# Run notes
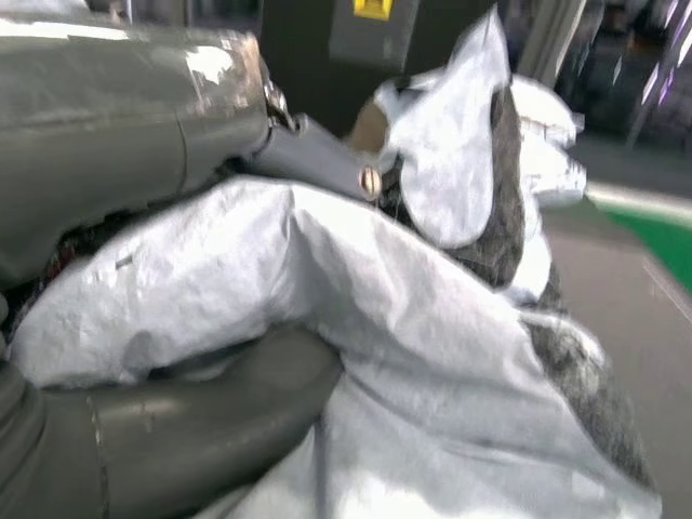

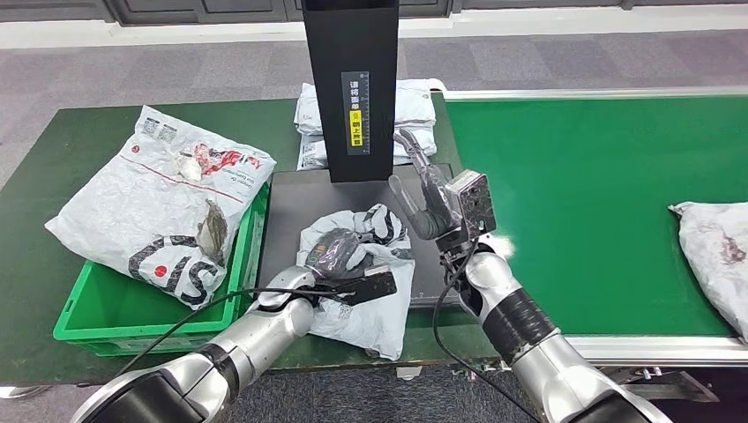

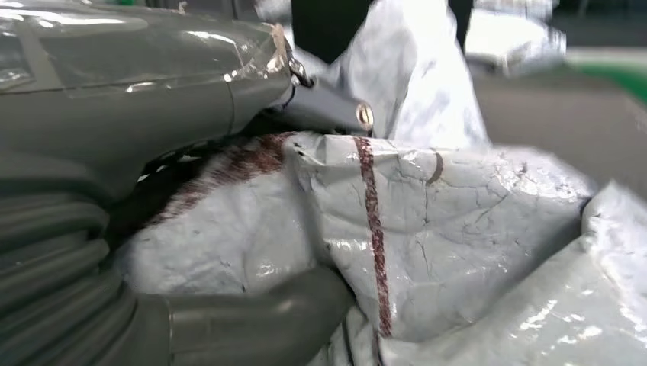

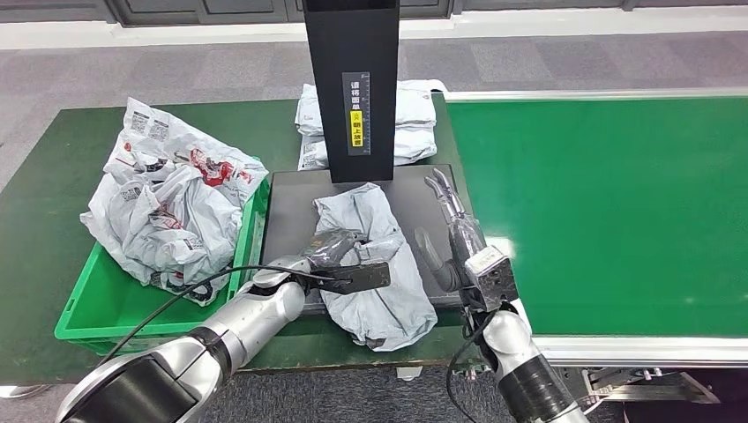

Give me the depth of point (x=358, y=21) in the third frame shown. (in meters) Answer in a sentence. Point (x=358, y=21) in the third frame shown sits about 0.276 meters away.
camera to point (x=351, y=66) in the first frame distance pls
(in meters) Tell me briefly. 0.295 meters.
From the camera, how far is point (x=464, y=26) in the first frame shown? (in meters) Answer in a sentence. Its depth is about 0.276 meters.
